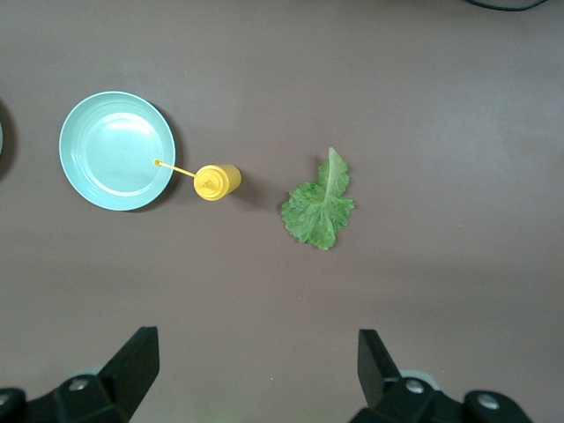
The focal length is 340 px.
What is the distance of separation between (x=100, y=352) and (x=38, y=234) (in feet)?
0.825

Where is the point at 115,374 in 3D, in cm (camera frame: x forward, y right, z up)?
(11.3, -5.7, -5.4)

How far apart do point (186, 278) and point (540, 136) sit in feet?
2.192

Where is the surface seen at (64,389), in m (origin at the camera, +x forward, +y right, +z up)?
(0.103, -0.067, -0.054)

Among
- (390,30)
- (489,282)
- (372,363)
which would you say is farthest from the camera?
(489,282)

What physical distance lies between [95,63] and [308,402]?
0.729 meters

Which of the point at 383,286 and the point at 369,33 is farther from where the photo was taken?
the point at 383,286

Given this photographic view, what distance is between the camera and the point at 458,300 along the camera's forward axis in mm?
620

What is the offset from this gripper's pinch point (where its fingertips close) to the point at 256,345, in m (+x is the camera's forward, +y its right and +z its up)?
(0.478, -0.041, -0.191)

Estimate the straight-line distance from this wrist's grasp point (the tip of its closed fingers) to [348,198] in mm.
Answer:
459

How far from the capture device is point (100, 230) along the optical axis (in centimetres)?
61.8

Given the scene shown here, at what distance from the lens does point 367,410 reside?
0.088 m

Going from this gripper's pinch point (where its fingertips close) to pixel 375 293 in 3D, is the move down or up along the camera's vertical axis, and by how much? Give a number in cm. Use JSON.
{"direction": "down", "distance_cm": 8.8}

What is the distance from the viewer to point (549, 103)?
0.568 metres

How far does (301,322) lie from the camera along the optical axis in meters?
0.633

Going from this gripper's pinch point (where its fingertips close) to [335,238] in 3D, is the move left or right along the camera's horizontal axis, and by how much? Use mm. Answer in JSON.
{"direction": "right", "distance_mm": 100}

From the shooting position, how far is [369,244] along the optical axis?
0.610 m

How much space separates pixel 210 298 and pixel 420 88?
522mm

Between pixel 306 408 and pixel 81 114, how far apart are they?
2.214 ft

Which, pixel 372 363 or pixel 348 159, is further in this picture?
pixel 348 159

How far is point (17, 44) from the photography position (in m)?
0.575

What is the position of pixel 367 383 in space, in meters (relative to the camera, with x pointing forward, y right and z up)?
(0.131, 0.032, -0.066)

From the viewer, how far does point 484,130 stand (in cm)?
57.7

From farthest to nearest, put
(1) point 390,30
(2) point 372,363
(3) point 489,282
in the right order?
(3) point 489,282 → (1) point 390,30 → (2) point 372,363

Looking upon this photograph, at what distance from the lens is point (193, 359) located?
649mm

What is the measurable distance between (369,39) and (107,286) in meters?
0.640

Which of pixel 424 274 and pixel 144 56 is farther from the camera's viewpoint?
pixel 424 274
